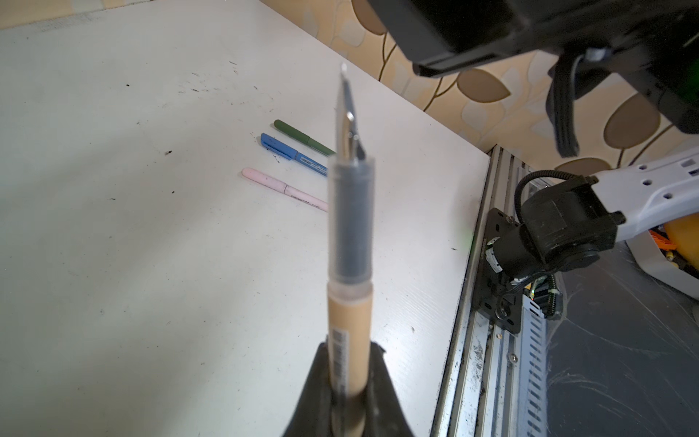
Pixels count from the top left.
Q: Do you think the spot at pixel (269, 69) or the spot at pixel (407, 369) is closer to the camera?
A: the spot at pixel (407, 369)
Q: Compute the depth of the spot at pixel (422, 293) in camera coordinates. Roughly is fine.
A: 32 centimeters
Q: How far into the scene is the spot at pixel (580, 166), counting from the camera? Roughly is fine.
A: 53 centimeters
Q: What is the depth value of the spot at pixel (104, 57)? Roughly is fine.
A: 35 centimeters
Q: What depth does the camera see the spot at pixel (168, 291) at? Roughly is fine.
A: 24 centimeters
Q: Camera-to-spot at pixel (220, 271) range? Roughly is fine.
A: 26 centimeters
